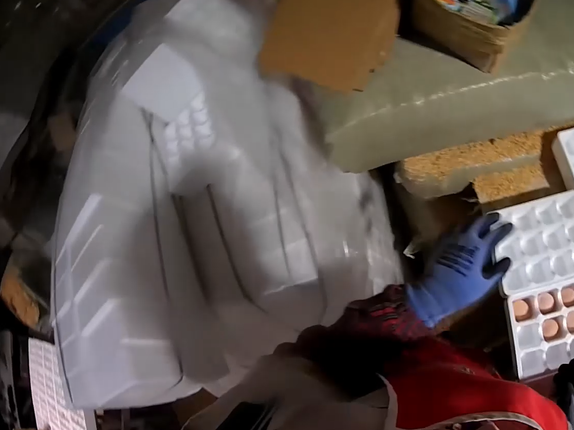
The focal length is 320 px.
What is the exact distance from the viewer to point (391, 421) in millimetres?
194

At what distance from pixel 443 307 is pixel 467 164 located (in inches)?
17.60

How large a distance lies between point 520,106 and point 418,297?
16.93 inches

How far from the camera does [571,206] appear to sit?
1.707 feet

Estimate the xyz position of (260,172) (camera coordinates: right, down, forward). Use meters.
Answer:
(-0.056, -0.088, 0.645)

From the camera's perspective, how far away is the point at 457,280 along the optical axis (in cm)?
32.2

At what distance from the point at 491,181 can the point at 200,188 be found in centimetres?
70.3

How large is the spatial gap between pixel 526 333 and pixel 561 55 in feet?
1.917

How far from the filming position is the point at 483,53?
36.8 cm

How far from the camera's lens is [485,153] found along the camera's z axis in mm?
618

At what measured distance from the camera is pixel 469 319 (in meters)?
1.018

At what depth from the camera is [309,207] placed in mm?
566

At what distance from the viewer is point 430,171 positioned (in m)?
0.673

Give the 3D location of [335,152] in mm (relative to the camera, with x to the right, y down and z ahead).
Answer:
(83, -110, 542)

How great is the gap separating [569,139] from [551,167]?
0.311 ft

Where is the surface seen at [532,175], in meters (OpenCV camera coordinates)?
(0.588, -0.103, 0.589)

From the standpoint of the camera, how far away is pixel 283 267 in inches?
22.51

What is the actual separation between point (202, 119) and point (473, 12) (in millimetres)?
640
